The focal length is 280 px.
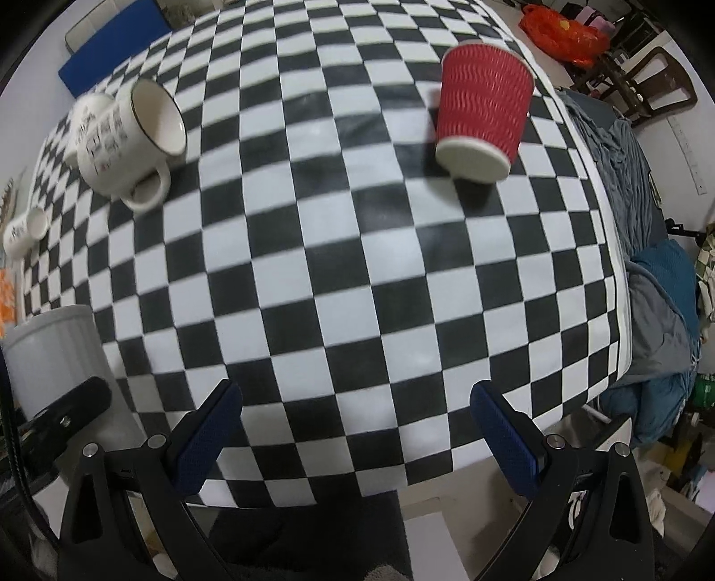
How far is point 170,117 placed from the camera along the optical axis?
190mm

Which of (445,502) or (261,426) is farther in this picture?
(445,502)

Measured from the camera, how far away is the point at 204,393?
214 millimetres

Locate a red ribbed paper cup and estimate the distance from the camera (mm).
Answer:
[483, 107], 151 mm

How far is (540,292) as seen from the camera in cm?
22.0

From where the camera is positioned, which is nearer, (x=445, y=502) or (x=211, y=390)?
(x=211, y=390)

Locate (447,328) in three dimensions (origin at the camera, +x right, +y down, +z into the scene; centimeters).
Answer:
(7.4, 2.1, 21.8)

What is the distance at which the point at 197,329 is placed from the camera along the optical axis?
0.699 feet

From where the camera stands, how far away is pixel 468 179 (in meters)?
0.22

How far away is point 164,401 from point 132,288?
11.7 centimetres

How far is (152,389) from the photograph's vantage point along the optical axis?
0.697ft

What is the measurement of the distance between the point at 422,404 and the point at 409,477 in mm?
78

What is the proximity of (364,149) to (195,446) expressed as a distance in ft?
0.78

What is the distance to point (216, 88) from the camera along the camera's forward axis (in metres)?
0.21

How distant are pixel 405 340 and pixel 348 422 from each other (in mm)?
83

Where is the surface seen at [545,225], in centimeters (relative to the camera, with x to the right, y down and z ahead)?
(18.7, -7.7, 21.9)

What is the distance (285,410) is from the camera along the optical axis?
0.708ft
